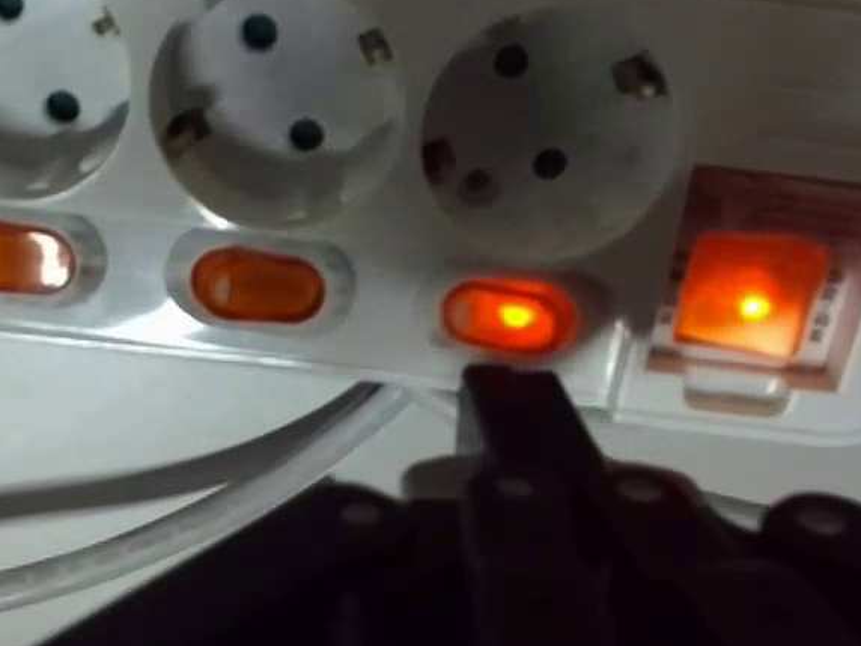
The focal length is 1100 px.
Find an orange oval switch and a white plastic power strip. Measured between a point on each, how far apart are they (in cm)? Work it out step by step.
Orange oval switch: at (255, 286), depth ≈ 18.5 cm
White plastic power strip: at (824, 79), depth ≈ 16.7 cm
Difference in the image plane ≈ 9.2 cm
Depth difference = 18.5 − 16.7 = 1.8 cm
Straight-line distance = √(difference in the image plane² + depth difference²) = √(9.2² + 1.8²) = 9.4 cm
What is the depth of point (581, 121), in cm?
18.9
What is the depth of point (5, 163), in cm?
18.6
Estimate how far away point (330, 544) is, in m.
0.114
